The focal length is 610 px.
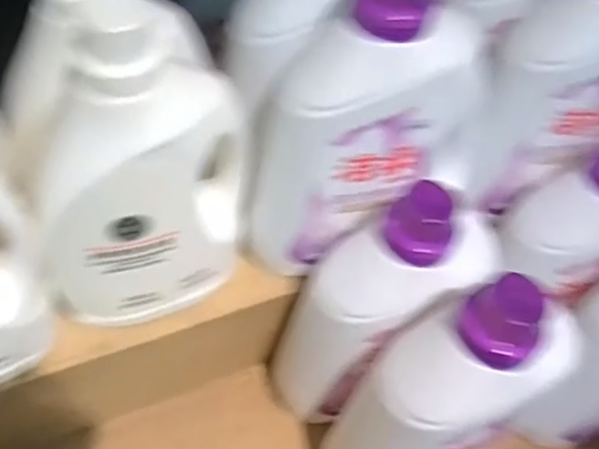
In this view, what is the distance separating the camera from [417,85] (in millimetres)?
500

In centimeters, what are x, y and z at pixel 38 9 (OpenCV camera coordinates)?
(-20.6, -17.0, 47.5)

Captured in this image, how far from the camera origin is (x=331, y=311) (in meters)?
0.59

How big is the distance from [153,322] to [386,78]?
318 mm

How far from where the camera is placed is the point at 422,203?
0.51 metres

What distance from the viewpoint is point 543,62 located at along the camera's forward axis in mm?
612

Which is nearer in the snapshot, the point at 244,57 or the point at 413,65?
the point at 413,65

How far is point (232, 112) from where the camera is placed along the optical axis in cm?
48.9

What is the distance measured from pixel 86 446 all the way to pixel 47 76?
40.9cm

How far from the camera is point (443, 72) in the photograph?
50.0 centimetres

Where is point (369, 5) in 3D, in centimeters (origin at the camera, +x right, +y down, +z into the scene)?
(5.3, -16.8, 47.5)

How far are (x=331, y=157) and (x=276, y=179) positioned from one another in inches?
2.87

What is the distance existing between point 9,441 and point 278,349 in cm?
29.6

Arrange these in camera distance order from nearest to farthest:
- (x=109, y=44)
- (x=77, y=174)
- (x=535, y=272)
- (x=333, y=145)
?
1. (x=109, y=44)
2. (x=77, y=174)
3. (x=333, y=145)
4. (x=535, y=272)

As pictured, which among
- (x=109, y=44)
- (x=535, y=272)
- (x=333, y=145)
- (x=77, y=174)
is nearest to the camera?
(x=109, y=44)

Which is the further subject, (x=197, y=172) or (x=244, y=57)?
(x=244, y=57)

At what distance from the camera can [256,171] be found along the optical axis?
1.903 ft

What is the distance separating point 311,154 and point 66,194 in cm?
20.6

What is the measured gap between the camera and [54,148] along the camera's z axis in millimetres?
468

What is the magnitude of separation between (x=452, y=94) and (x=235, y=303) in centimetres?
29.4

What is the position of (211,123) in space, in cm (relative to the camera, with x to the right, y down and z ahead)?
(-6.8, -7.7, 46.8)

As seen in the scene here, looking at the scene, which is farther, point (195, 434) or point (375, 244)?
point (195, 434)

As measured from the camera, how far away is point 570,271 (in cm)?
63.9
